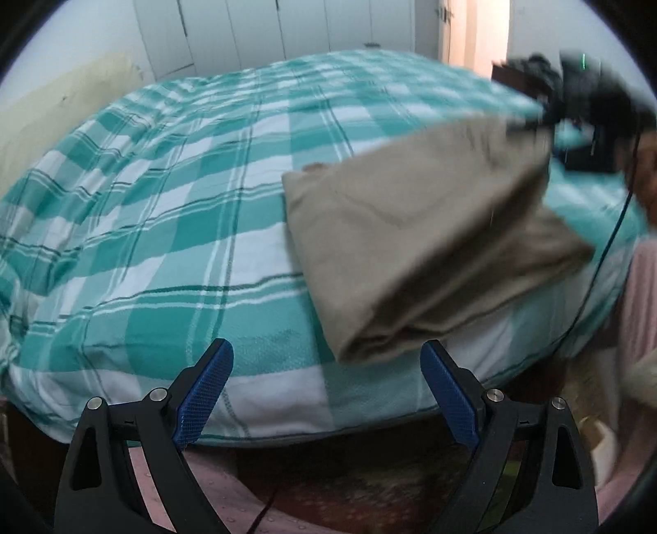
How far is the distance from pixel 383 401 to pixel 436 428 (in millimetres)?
487

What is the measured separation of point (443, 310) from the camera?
164 millimetres

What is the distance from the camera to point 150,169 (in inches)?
16.98

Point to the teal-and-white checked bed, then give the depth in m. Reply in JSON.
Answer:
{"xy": [172, 197], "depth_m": 0.359}

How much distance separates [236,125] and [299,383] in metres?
0.563

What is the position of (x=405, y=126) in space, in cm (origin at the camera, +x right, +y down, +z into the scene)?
(15.9, -28.7, 42.1)

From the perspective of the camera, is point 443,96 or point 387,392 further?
point 443,96

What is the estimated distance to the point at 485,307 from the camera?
0.544 feet

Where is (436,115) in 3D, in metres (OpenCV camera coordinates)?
(0.254, -0.356, 0.454)

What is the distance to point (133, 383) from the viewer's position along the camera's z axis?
16.8cm

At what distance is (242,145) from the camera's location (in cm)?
42.7

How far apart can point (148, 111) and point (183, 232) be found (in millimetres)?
777

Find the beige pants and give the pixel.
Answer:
(418,242)

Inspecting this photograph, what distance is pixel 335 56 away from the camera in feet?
3.392

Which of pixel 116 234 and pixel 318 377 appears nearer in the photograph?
pixel 318 377

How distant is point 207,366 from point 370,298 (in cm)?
9.8

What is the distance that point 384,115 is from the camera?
45.6cm

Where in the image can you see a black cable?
(591,283)

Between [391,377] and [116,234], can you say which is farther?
[116,234]

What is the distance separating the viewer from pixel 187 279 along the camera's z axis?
0.235 m
